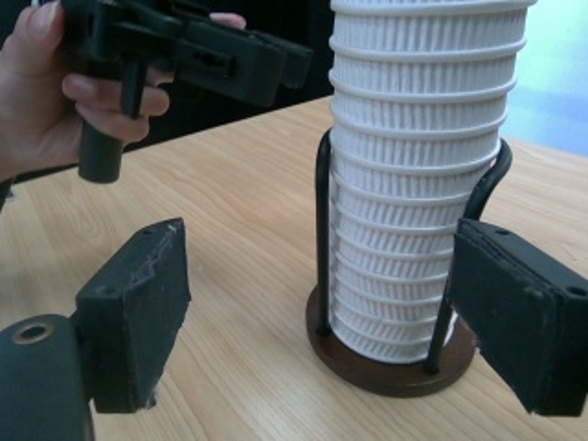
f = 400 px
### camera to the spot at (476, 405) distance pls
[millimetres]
219 millimetres

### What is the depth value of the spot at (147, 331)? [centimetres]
7.5 centimetres

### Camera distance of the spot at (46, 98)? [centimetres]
22.9 centimetres

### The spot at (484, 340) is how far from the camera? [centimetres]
8.9 centimetres

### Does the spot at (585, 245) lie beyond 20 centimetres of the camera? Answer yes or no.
yes

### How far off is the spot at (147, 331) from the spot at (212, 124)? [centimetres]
139.4 centimetres

